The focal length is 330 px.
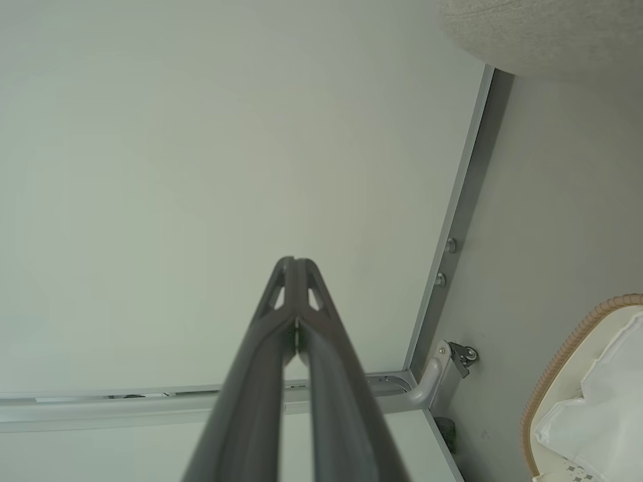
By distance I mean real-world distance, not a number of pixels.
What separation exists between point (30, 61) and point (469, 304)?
40.01 inches

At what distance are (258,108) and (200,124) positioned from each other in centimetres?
11.1

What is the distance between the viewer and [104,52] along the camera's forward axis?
501mm

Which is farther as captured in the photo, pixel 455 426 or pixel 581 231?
pixel 455 426

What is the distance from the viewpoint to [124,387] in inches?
33.52

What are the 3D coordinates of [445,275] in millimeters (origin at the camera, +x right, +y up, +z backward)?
(331, -93, -922)

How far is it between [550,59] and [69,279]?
868 millimetres

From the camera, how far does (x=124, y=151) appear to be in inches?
22.67

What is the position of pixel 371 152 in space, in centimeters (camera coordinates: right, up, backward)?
(9.9, 17.6, -67.1)

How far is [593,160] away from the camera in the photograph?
0.52m

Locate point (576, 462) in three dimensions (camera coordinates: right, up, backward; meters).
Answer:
(0.327, -0.284, -0.438)

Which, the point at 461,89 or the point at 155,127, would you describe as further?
the point at 461,89

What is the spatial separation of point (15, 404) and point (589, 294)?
1275 mm

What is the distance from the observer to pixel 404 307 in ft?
2.91

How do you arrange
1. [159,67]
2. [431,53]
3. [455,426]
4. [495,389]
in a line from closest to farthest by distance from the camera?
[159,67] < [431,53] < [495,389] < [455,426]

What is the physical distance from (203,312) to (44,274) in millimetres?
360

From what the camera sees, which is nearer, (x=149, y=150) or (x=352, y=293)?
(x=149, y=150)

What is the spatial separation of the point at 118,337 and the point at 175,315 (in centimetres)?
16.1

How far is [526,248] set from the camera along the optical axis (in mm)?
656

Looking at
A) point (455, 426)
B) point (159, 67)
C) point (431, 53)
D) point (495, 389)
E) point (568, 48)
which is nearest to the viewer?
point (568, 48)

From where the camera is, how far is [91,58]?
0.50 meters

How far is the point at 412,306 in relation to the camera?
0.89m

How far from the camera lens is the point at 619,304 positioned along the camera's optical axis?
346mm
